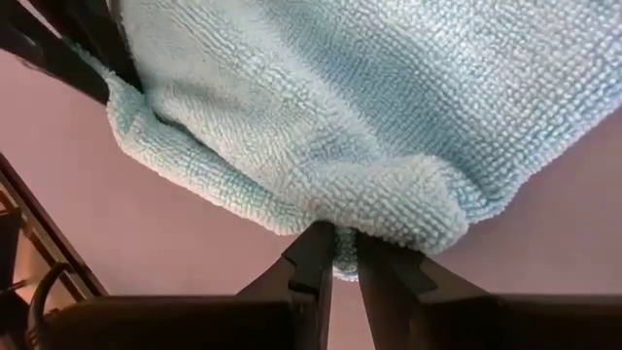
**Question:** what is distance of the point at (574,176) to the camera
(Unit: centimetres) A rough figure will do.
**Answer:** Approx. 10 cm.

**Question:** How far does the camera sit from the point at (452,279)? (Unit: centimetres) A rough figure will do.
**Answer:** Approx. 6 cm.

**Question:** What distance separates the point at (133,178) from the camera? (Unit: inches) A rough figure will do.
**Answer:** Approx. 6 in.

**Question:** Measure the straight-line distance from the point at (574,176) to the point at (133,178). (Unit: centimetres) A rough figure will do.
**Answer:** Approx. 18 cm.

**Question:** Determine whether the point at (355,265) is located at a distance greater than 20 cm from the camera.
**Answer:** No.

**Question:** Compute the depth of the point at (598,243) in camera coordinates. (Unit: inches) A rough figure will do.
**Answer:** Approx. 4 in.

